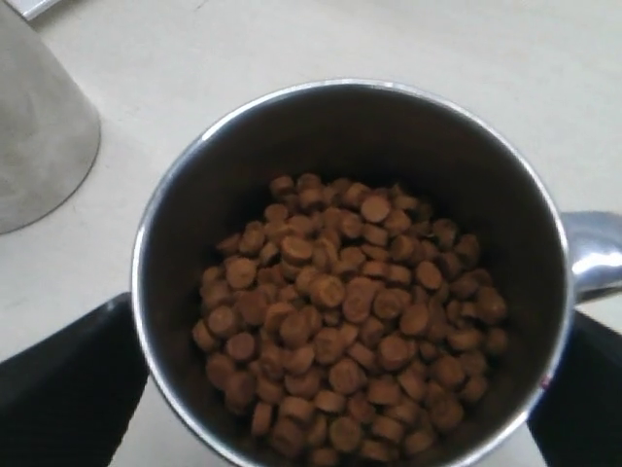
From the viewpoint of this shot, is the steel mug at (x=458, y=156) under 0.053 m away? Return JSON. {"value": false}
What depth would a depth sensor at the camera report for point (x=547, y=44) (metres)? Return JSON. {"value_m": 0.212}
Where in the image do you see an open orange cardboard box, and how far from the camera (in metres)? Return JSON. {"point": null, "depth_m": null}
